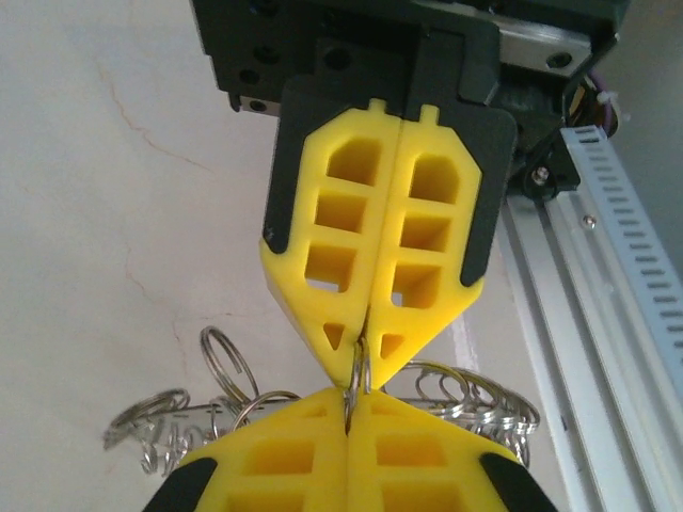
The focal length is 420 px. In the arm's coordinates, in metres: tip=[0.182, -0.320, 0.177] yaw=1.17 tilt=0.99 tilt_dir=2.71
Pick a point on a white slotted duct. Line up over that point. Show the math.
White slotted duct: at (630, 245)
Where the gripper would land: (339, 468)
Offset right in the image ≈ 0.222 m
Offset up in the image ≈ 0.150 m
Image right, in the arm's axes = (cos(yaw), sin(yaw)) = (cos(1.17), sin(1.17)) = (0.390, 0.921)
Image up, in the arm's axes = (-sin(yaw), cos(yaw)) = (-0.921, 0.390)
Move = offset right · image right + offset up · image up = 0.222 · (0.390, 0.921) + 0.150 · (-0.921, 0.390) = (-0.052, 0.263) m
Goal = tip + move = (0.182, -0.320) + (-0.052, 0.263) = (0.130, -0.057) m
Length of the move = √((-0.052)² + 0.263²) = 0.268 m
Lined up before moving (within 0.02 m)? 0.268 ≥ 0.02, so no
